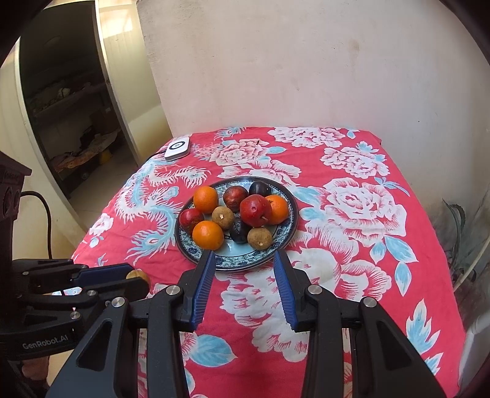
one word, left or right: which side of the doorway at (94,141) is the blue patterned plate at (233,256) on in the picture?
right
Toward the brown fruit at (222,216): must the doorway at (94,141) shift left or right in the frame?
right
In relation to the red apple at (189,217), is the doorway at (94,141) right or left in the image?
left
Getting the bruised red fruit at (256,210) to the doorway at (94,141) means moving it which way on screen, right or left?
left
